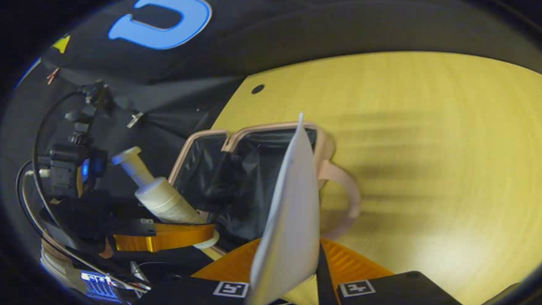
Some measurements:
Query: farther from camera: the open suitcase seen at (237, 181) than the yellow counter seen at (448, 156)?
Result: yes
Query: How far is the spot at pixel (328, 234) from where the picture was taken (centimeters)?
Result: around 26.2 cm
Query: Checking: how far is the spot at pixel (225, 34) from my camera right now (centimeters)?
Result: around 42.2 cm
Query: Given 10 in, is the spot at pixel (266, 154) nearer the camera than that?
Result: no
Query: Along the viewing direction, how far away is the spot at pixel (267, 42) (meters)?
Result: around 0.464 m
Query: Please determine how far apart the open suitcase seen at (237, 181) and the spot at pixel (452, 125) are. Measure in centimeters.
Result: around 42.3 cm
